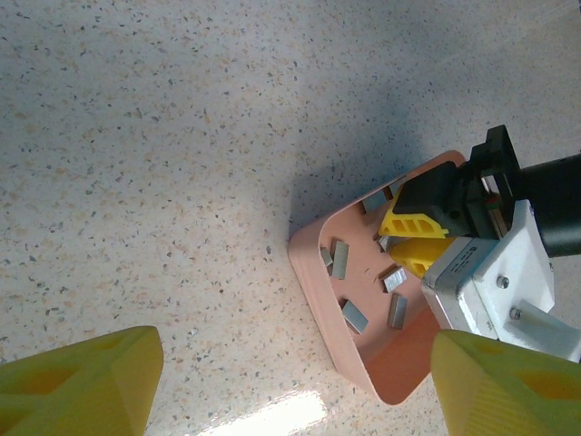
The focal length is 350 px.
1. What is the Euclidean distance between the spot at pixel x=551, y=386 and the spot at pixel x=505, y=379?
a: 13 mm b: 27 mm
a
2. Depth reading at the spot at pixel x=492, y=341?
a: 80 mm b: 153 mm
a
3. Relative to the spot at pixel x=472, y=387, how far back does the spot at pixel x=69, y=108 sit?
a: 108 mm b: 74 mm
a
